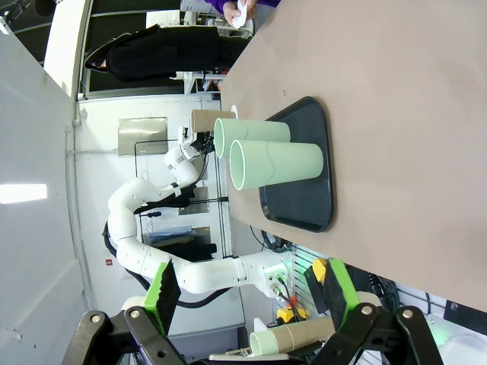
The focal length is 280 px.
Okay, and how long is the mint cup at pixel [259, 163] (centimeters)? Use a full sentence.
Measured along its longest side, the mint cup at pixel [259, 163] is about 17.2 cm.
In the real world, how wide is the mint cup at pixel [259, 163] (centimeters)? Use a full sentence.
A grasp on the mint cup at pixel [259, 163] requires a jaw opening of about 7.1 cm.
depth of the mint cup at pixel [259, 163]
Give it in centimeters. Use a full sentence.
The depth at the mint cup at pixel [259, 163] is 44.5 cm.
